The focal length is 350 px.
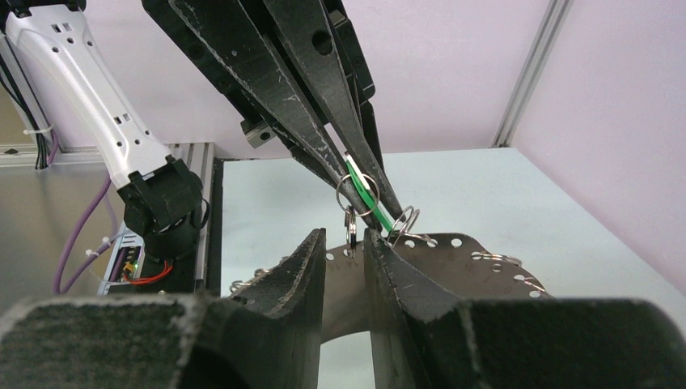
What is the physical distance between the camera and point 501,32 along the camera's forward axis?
2.451ft

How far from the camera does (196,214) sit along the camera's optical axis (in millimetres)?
498

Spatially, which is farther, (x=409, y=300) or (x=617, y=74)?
(x=617, y=74)

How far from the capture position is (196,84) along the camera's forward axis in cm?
67.2

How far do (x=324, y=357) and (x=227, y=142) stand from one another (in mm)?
522

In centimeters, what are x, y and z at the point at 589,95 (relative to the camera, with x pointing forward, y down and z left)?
(68.7, -20.0, -48.6)

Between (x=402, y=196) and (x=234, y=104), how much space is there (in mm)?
525

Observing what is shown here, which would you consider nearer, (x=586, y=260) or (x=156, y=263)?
(x=156, y=263)

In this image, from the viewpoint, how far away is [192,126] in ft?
2.376

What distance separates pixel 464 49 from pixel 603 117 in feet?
0.998

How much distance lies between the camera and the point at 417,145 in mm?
891

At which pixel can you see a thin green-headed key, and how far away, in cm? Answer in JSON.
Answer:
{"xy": [359, 185], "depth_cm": 14.8}

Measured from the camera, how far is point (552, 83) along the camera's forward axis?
0.767m

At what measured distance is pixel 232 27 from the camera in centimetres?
13.1

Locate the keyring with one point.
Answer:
(493, 258)

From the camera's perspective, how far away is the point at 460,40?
2.424ft

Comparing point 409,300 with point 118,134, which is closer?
point 409,300

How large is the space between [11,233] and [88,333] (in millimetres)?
675

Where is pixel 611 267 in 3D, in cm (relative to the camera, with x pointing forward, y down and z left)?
(58.0, 12.1, -44.7)
